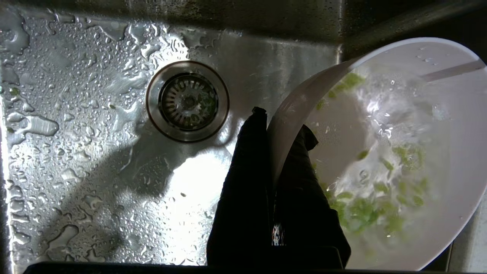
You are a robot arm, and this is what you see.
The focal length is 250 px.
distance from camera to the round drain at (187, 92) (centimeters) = 35.4
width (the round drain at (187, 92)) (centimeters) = 11.4
